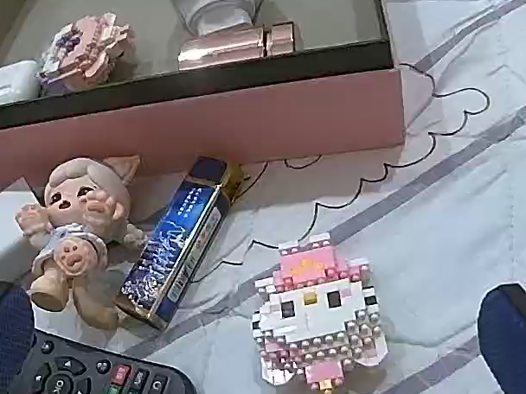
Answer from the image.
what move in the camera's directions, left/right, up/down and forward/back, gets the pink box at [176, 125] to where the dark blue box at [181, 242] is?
Right by 0 inches, down by 2 inches and back by 1 inch.
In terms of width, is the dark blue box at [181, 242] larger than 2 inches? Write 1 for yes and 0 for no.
0
